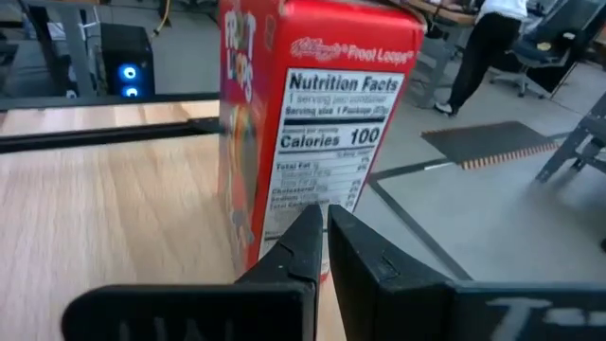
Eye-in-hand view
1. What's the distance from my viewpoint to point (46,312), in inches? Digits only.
4.7
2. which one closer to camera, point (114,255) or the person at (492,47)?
point (114,255)
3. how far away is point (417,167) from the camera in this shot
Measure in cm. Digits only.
210.3
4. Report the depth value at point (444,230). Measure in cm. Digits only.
164.6
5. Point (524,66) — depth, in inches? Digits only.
139.3
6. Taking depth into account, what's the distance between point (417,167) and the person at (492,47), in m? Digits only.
1.477
